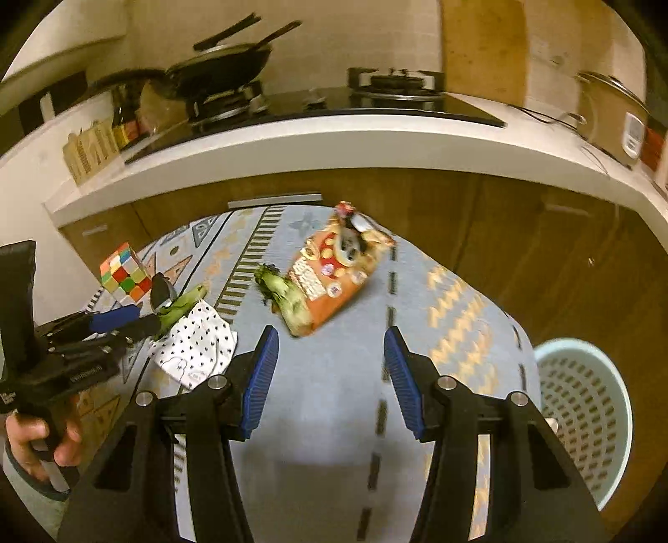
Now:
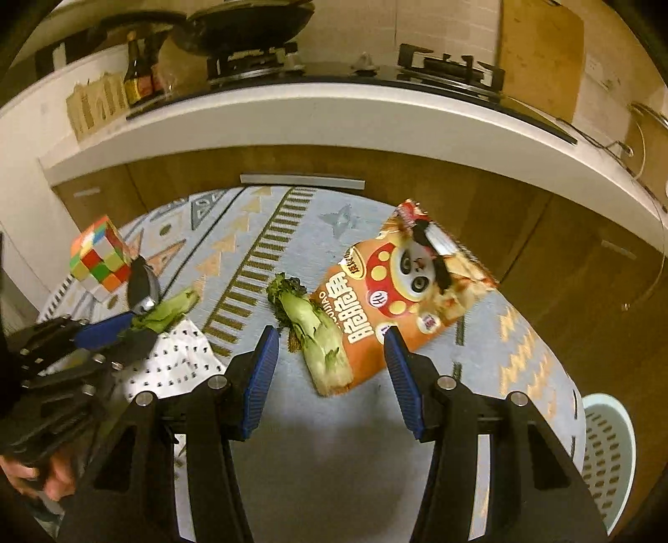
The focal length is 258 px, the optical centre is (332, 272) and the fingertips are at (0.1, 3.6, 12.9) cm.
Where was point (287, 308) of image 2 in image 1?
[267, 283]
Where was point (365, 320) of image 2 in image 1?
[320, 285]
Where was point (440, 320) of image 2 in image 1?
[365, 273]
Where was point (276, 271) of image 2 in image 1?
[260, 264]
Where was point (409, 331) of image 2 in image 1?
[346, 285]
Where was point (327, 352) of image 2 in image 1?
[294, 303]
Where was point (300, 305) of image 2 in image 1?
[275, 279]
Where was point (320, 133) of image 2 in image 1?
[282, 163]
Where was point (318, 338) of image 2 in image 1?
[288, 296]
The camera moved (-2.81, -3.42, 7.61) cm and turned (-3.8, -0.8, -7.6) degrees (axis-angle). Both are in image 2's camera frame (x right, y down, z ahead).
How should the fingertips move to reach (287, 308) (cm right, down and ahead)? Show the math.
In image 1: (267, 283)
Lens distortion: small
With the camera's turn undone = (267, 283) rotated by (3.8, 0.8, 7.6) degrees = (271, 257)
Disparity in y = 257 − 308 = -51 px
Pixels from centre = 257 − 272 = -15 px
Depth = (focal length × move down − pixels from centre × move ahead) ÷ disparity = (258 × (-3.42) − (-15) × 7.61) ÷ (-51) = (-882.36 − (-114.15)) ÷ (-51) = -768.21 ÷ (-51) = 15.1 cm
Right of the camera = (x − centre x) × depth ÷ focal length = (287 − 332) × 15.1 ÷ 258 = -2.6 cm
Down from the camera = (y − centre y) × depth ÷ focal length = (308 − 272) × 15.1 ÷ 258 = 2.1 cm
From the fingertips = (right, down, depth) − fingertips = (-2.6, 2.1, 15.1) − (0.1, 3.6, 12.9) = (-2.7, -1.5, 2.2) cm
Between the fingers? no
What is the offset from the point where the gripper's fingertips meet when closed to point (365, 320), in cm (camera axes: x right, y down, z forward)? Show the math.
In image 1: (320, 285)
Lens distortion: small
With the camera's turn undone = (320, 285) rotated by (3.8, 0.8, 7.6) degrees = (323, 266)
Disparity in y = 266 − 320 = -54 px
Pixels from centre = 266 − 272 = -6 px
Depth = (focal length × move down − pixels from centre × move ahead) ÷ disparity = (258 × (-3.42) − (-6) × 7.61) ÷ (-54) = (-882.36 − (-45.66)) ÷ (-54) = -836.7 ÷ (-54) = 15.5 cm
Right of the camera = (x − centre x) × depth ÷ focal length = (365 − 332) × 15.5 ÷ 258 = 2.0 cm
Down from the camera = (y − centre y) × depth ÷ focal length = (320 − 272) × 15.5 ÷ 258 = 2.9 cm
From the fingertips = (right, down, depth) − fingertips = (2.0, 2.9, 15.5) − (0.1, 3.6, 12.9) = (1.9, -0.7, 2.6) cm
Between the fingers? no
